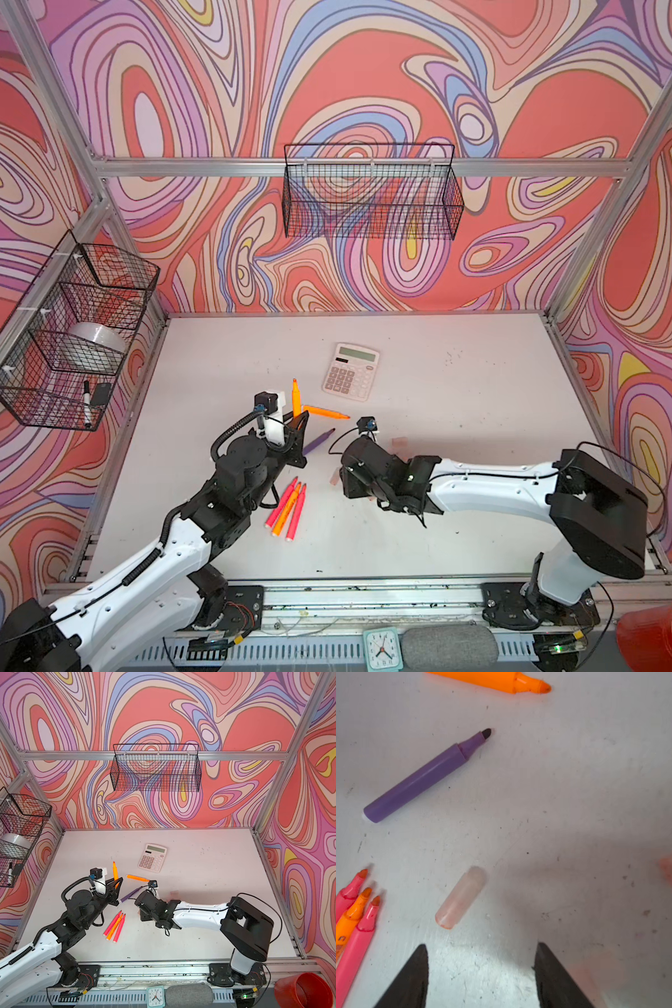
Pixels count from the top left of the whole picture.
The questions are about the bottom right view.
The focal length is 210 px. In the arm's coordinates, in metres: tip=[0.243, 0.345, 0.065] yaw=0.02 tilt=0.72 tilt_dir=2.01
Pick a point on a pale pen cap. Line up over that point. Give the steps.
Pale pen cap: at (460, 896)
Going straight down, the gripper lands at: (501, 928)
Offset right in the image ≈ -0.030 m
Offset up in the image ≈ 0.020 m
Image right, in the arm's axes = (cos(yaw), sin(yaw)) = (cos(0.02), sin(0.02)) = (1.000, 0.020)
Image up, in the arm's axes = (-sin(yaw), cos(yaw)) = (-0.020, 1.000)
Move = offset right × image right + offset up × image up = -0.030 × (1.000, 0.020) + 0.020 × (-0.020, 1.000) = (-0.030, 0.019) m
New position = tip + move = (0.243, 0.345) + (-0.030, 0.019) = (0.213, 0.364) m
Distance to move = √((-0.030)² + 0.019²) = 0.036 m
Lined up before the move (within 0.02 m)? 0.036 ≥ 0.02, so no
